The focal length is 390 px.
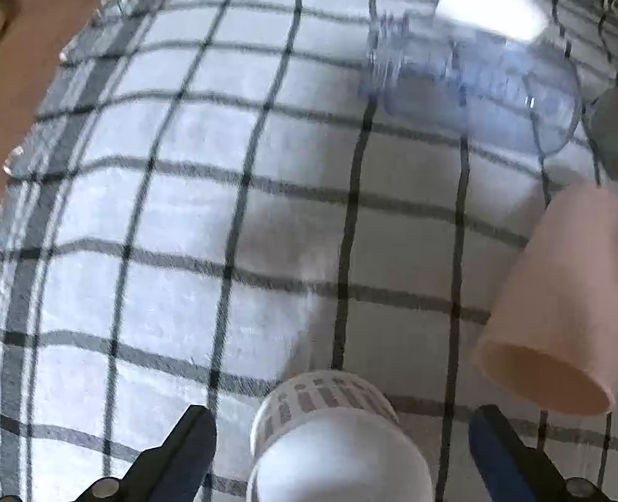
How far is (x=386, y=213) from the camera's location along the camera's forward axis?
209 mm

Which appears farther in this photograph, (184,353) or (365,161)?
(365,161)

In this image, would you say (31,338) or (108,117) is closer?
(31,338)

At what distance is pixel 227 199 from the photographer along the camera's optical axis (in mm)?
211

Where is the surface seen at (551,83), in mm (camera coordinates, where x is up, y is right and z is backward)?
(100, 130, -171)

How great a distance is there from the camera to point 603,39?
0.920ft

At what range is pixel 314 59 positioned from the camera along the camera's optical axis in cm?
24.5

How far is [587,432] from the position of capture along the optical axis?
0.169 m

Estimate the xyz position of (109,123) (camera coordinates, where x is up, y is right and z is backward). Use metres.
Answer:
(0.090, -0.135, -0.229)

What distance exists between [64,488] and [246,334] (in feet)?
0.488

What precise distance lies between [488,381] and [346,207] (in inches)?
4.80

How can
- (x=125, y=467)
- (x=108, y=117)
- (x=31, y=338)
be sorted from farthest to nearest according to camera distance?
1. (x=108, y=117)
2. (x=31, y=338)
3. (x=125, y=467)

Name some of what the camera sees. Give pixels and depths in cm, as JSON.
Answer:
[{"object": "white paper cup", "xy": [341, 485], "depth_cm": 8.8}, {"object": "checked cloth", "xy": [234, 233], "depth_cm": 20.5}]

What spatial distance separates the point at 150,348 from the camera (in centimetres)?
18.6

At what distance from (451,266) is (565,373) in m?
0.086

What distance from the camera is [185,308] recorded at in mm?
193

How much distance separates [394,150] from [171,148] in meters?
0.133

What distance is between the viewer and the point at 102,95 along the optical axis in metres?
0.238
